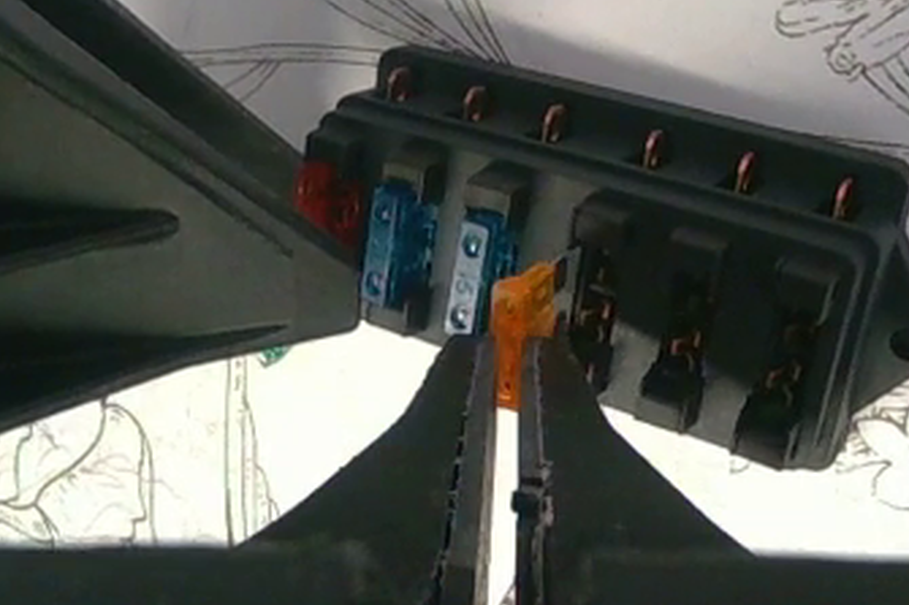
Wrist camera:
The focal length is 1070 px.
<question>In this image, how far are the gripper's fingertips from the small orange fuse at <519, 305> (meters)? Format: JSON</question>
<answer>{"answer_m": 0.011}</answer>
